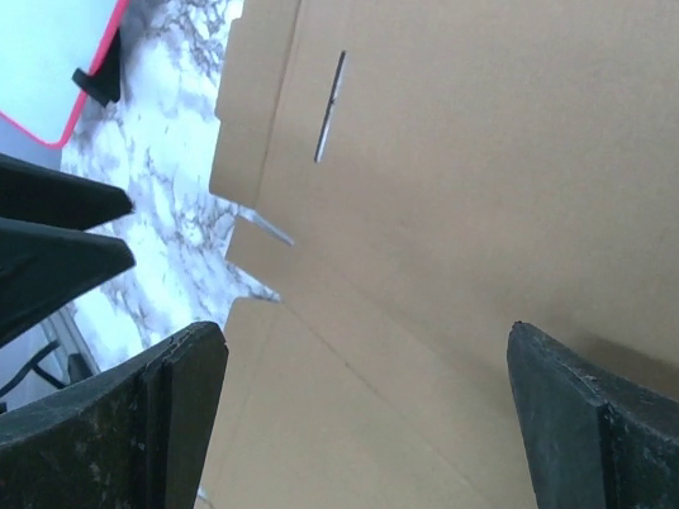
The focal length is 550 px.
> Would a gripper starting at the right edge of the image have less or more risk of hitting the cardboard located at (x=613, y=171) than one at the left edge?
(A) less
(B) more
(B)
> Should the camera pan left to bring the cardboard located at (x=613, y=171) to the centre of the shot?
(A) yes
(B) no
(B)
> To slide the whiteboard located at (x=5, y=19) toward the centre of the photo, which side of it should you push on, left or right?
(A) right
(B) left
(B)
